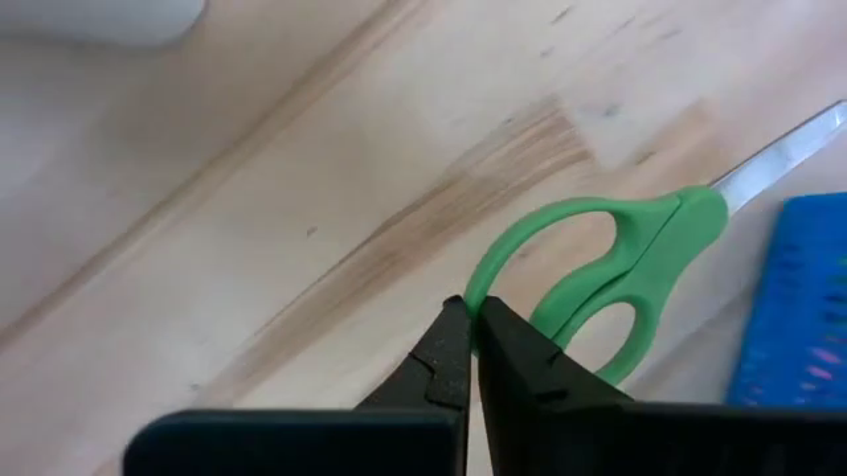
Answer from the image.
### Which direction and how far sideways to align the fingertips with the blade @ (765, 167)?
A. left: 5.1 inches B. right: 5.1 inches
B

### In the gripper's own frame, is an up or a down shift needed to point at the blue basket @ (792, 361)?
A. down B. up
A

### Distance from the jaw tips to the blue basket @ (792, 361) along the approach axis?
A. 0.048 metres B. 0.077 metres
A

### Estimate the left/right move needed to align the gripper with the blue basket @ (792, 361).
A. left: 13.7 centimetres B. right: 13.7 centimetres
B

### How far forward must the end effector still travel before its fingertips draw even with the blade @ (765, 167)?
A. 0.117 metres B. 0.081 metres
B

